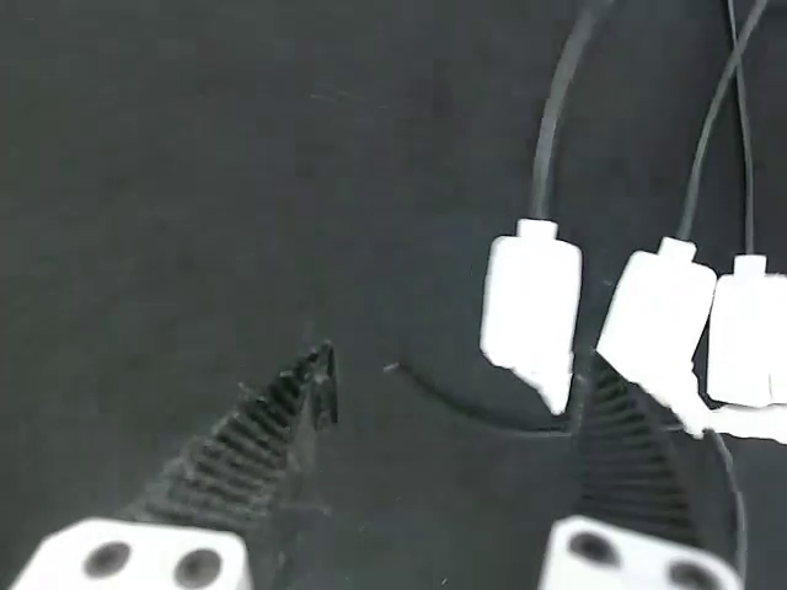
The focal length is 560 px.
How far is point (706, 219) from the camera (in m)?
0.222
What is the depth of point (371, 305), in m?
0.231
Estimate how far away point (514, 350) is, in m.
0.222
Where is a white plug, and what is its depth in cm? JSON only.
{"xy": [534, 273], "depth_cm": 21.1}
